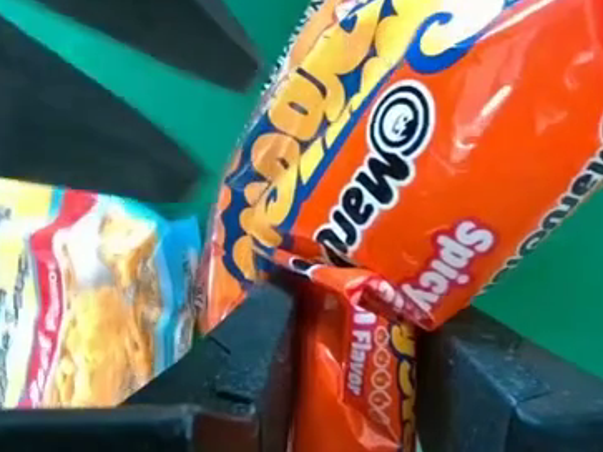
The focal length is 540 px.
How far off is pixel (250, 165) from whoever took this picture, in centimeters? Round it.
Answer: 10 centimeters.
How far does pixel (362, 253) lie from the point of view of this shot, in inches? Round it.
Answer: 3 inches.
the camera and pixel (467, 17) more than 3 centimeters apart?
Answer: Yes.
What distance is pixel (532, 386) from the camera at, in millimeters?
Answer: 63 millimeters.
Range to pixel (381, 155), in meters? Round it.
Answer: 0.08 meters.
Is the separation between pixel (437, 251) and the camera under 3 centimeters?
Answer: No.
